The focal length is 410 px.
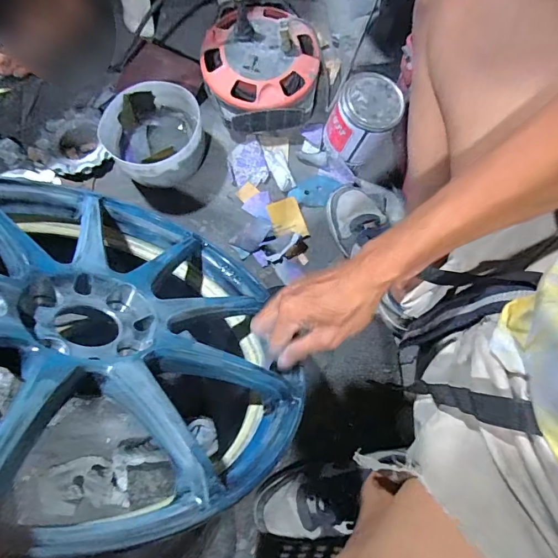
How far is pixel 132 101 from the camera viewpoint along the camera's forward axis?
679 millimetres

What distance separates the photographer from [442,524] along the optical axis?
0.318 m

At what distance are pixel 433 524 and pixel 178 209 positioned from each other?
0.587m

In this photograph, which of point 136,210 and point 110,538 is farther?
point 136,210

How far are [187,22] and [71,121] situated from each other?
28.8 centimetres

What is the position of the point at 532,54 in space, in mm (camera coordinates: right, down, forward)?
(218, -194, 351)

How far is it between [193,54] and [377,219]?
1.618ft

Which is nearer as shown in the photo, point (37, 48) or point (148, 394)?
point (148, 394)

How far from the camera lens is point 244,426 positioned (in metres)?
0.397

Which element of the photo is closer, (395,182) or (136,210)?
(136,210)

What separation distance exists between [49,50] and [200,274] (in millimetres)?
501

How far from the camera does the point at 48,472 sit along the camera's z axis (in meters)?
0.605

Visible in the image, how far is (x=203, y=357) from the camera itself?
0.388m

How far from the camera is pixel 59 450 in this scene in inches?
24.23

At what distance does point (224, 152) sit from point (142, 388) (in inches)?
20.64

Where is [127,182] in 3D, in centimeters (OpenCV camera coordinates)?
(-26.2, -16.7, 70.6)

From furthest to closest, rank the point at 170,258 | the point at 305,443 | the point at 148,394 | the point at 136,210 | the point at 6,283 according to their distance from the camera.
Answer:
the point at 305,443 > the point at 136,210 > the point at 170,258 > the point at 6,283 > the point at 148,394

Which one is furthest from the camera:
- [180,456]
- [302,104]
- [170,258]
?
[302,104]

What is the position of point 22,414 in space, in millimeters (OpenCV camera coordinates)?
(-163, 86, 258)

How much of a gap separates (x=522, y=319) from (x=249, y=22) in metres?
0.630

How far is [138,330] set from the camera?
0.424 metres

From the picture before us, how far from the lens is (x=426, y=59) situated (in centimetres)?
41.0

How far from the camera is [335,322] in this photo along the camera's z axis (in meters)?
0.379
